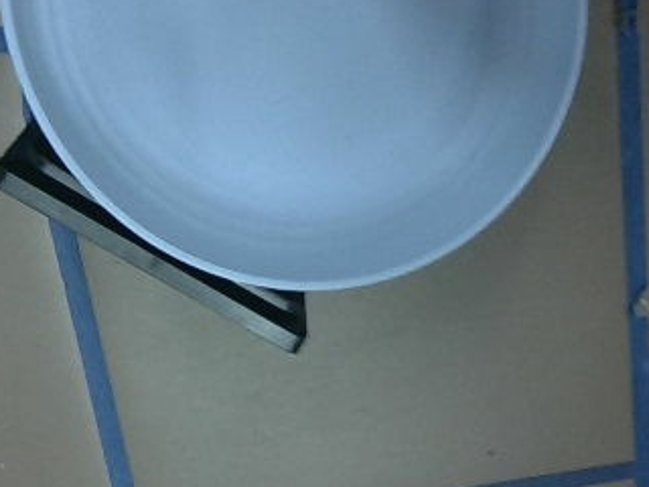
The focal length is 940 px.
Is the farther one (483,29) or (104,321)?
(104,321)

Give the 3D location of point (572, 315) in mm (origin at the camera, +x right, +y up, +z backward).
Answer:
(111, -32, -427)

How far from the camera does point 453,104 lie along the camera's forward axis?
1.154 feet

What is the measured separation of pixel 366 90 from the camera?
1.169ft

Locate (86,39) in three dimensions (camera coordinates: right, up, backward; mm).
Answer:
(-83, 71, -323)

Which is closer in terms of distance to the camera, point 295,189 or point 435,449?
point 295,189

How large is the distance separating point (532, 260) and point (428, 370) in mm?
68

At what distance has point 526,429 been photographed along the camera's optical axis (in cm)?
44.4

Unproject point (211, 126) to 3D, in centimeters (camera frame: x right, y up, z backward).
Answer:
(-4.3, 4.4, -35.4)

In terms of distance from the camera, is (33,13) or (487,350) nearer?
(33,13)

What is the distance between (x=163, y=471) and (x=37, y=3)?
223 millimetres

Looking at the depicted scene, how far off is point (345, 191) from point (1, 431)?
19.0cm

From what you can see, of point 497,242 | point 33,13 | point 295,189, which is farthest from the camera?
point 497,242

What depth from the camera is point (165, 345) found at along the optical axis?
1.343 feet

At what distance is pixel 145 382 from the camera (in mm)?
414

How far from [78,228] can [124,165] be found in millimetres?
31

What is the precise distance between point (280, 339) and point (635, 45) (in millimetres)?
193

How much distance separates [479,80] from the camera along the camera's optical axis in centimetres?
34.7

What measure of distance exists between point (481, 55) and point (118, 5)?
0.133 metres

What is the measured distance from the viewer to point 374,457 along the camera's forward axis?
440 mm

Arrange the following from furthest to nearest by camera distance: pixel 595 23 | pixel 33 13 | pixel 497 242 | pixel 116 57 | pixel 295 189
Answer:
pixel 497 242
pixel 595 23
pixel 295 189
pixel 116 57
pixel 33 13

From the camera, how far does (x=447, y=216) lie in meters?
0.336

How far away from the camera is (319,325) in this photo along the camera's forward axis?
415 mm
